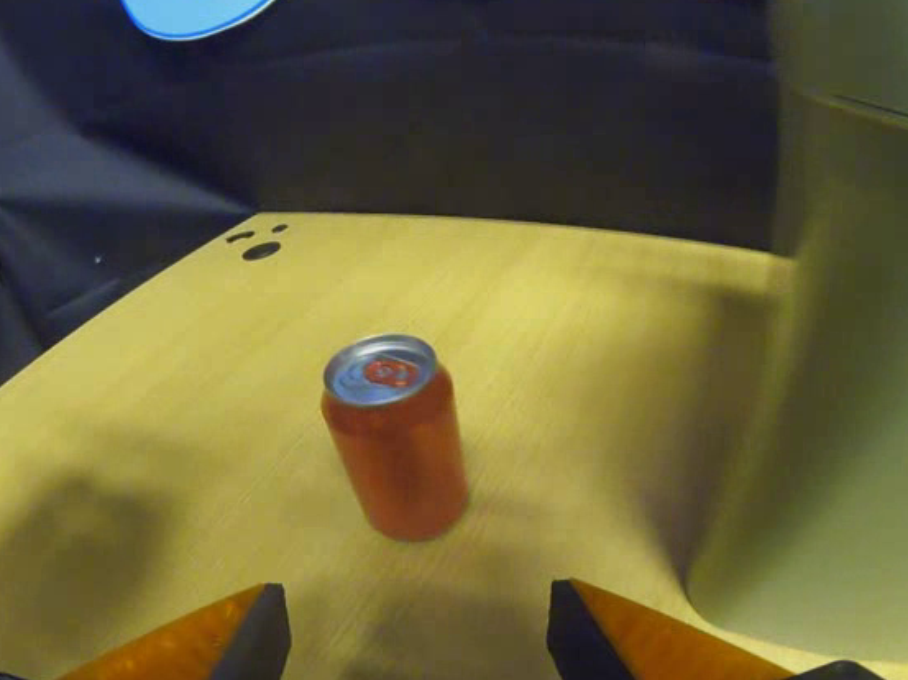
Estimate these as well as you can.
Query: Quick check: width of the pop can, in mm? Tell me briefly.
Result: 57 mm, roughly.
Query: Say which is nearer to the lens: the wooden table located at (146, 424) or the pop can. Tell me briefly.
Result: The pop can is nearer the lens.
